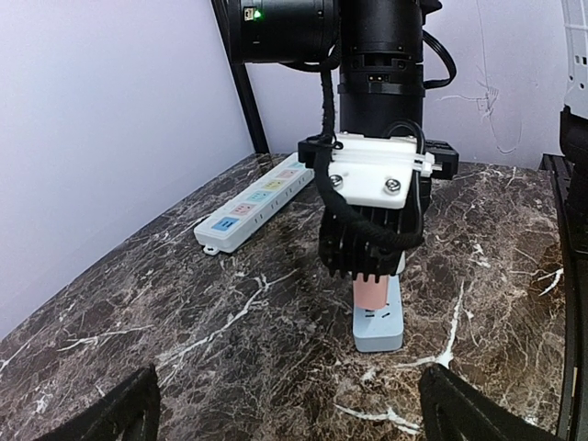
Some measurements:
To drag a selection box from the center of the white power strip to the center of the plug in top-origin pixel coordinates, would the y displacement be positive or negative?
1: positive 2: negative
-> 1
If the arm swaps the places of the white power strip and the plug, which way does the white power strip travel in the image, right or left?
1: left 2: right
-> 2
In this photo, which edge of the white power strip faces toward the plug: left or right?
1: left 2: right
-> 2
